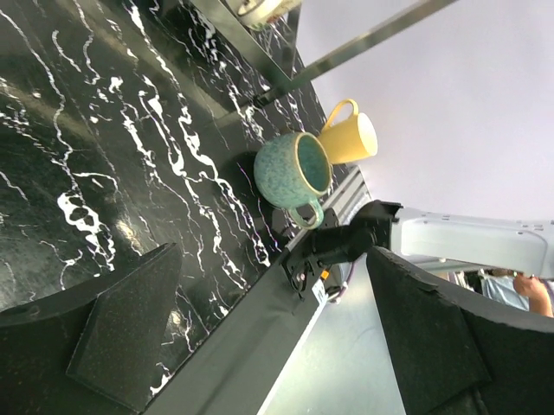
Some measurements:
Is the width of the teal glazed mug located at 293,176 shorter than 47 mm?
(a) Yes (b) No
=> b
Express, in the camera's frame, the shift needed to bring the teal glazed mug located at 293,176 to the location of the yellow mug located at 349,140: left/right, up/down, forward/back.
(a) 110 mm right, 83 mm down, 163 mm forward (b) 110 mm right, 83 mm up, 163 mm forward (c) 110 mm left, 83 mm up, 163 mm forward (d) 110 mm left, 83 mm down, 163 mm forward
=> b
